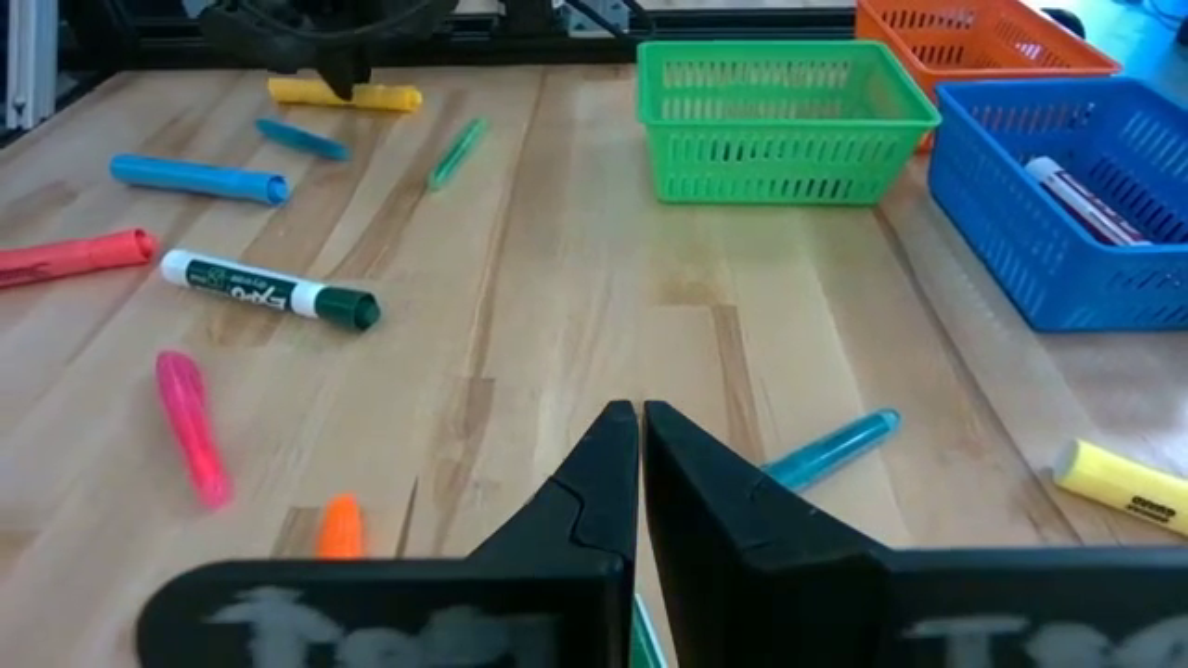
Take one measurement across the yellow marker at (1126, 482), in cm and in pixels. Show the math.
Physical size ~ 1.6 cm
Edge pixels: (1117, 507), (1135, 462)
Size in pixels = sqrt((1135 - 1117)**2 + (507 - 462)**2) = 48 px
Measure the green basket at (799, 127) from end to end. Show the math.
Physical size ~ 14.5 cm
Edge pixels: (645, 122), (938, 122)
Size in pixels = 938 - 645 = 293 px
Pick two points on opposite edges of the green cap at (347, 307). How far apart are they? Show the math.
Physical size ~ 2.9 cm
Edge pixels: (316, 299), (379, 316)
Size in pixels = sqrt((379 - 316)**2 + (316 - 299)**2) = 65 px
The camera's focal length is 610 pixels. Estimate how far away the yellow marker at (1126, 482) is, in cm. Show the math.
Depth = focal length * physical size / size in pixels = 610 * 1.6 / 48 = 20.3 cm
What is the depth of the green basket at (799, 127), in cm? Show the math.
Depth = focal length * physical size / size in pixels = 610 * 14.5 / 293 = 30.2 cm
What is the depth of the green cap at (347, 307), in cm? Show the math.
Depth = focal length * physical size / size in pixels = 610 * 2.9 / 65 = 27.2 cm
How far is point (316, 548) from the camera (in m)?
0.207
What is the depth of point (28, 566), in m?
0.204
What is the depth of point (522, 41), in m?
0.499
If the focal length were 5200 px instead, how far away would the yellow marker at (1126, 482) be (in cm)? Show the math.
Depth = focal length * physical size / size in pixels = 5200 * 1.6 / 48 = 173.3 cm
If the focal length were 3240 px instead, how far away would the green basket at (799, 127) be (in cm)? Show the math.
Depth = focal length * physical size / size in pixels = 3240 * 14.5 / 293 = 160.3 cm
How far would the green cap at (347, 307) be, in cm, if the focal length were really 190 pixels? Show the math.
Depth = focal length * physical size / size in pixels = 190 * 2.9 / 65 = 8.5 cm
